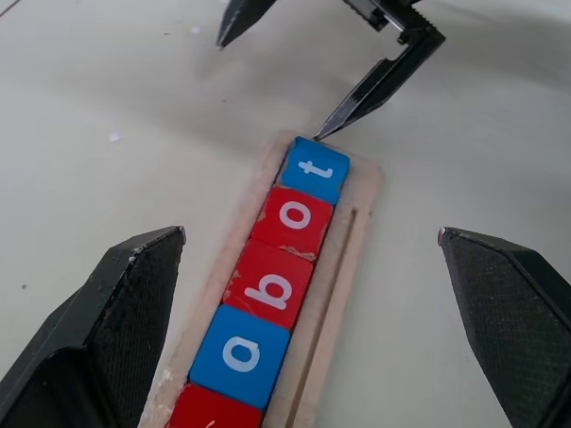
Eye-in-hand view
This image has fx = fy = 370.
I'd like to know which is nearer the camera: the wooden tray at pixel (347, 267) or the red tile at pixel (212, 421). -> The red tile.
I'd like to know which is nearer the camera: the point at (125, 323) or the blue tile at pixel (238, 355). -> The point at (125, 323).
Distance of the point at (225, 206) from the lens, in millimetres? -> ~182 mm.
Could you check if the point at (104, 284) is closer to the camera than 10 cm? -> Yes.
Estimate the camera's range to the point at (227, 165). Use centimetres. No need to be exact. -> ~19 cm.
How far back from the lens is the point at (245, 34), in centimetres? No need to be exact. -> ~23 cm.
